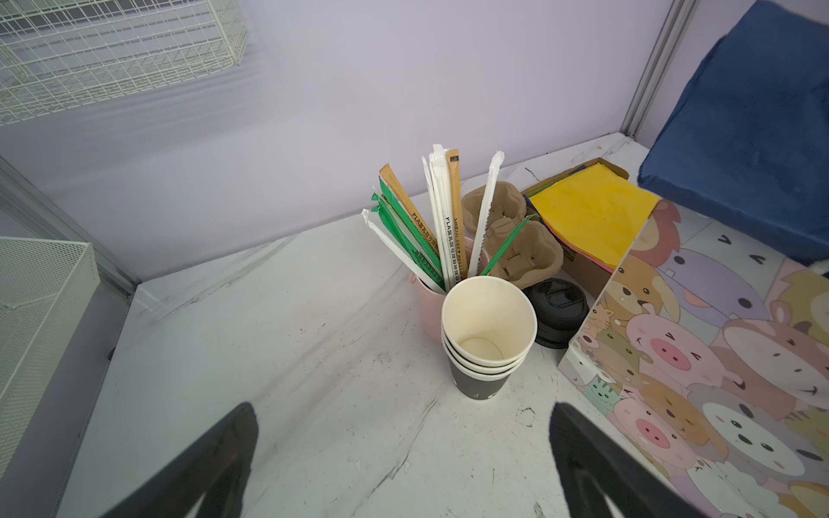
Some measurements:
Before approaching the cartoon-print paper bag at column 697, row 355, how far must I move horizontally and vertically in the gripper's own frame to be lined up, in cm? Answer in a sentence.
It's 21.0 centimeters right and 6.7 centimeters down.
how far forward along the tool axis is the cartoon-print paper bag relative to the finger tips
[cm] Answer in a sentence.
I'd say 9.5 centimeters.
